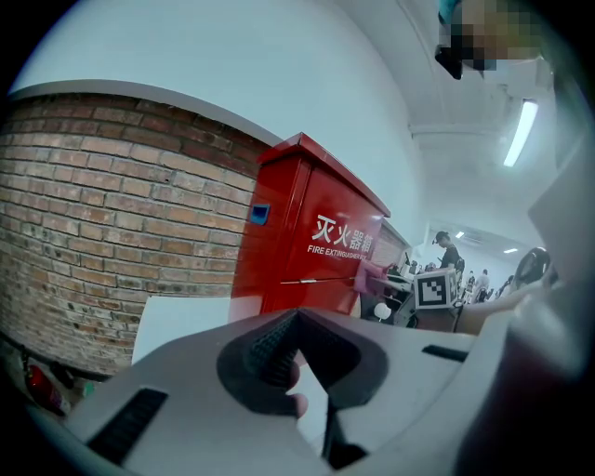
How far into the scene is the cloth seen at (x=372, y=277), counting from the camera? No need to be exact. -> 32 cm
At what distance from the camera does the box seen at (x=315, y=242) appear? No need to be exact. -> 24 cm
How far off is the surface at (x=196, y=166) from whoever took this picture? No need to be exact. -> 41 cm
Do you think the surface at (x=276, y=229) or the surface at (x=327, y=216) is closer to the camera? -> The surface at (x=276, y=229)
Tell me the distance from the camera to the surface at (x=262, y=327). No need to be exact. -> 8 cm
Camera-to-surface at (x=269, y=232) range? No need to be exact. -> 22 cm
Let me know the depth of the surface at (x=399, y=162). No need to be exact. -> 113 cm
The surface at (x=206, y=204) — depth? No need to be exact. -> 46 cm
